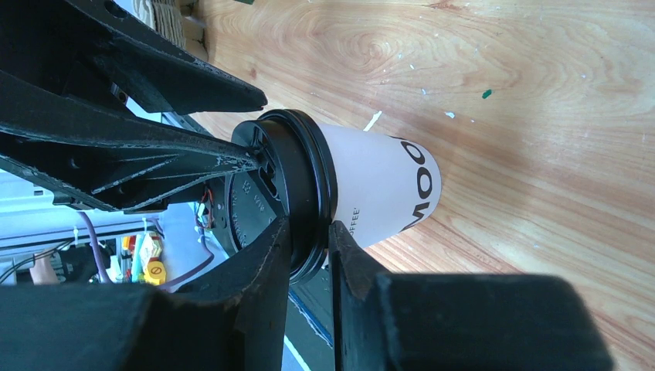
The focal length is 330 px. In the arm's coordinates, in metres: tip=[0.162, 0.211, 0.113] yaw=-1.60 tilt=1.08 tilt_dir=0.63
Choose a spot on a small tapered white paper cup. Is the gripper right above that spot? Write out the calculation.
Small tapered white paper cup: at (378, 193)
Going straight down, the gripper lands at: (394, 207)
Offset right in the image ≈ 0.007 m (as if seen from straight overhead; perspective puts the point's pixel left of the landing spot)
Offset up in the image ≈ 0.011 m
Image right, in the arm's axes = (cos(yaw), sin(yaw)) = (cos(-1.60), sin(-1.60)) = (-0.029, -1.000)
Image up, in the arm's axes = (-sin(yaw), cos(yaw)) = (1.000, -0.029)
Move = offset right × image right + offset up × image up = 0.007 × (-0.029, -1.000) + 0.011 × (1.000, -0.029) = (0.011, -0.007) m
Goal = tip + move = (0.162, 0.211) + (0.011, -0.007) = (0.173, 0.204) m
Length of the move = √(0.011² + (-0.007)²) = 0.013 m
Lined up (within 0.02 m)? 0.013 < 0.02, so yes
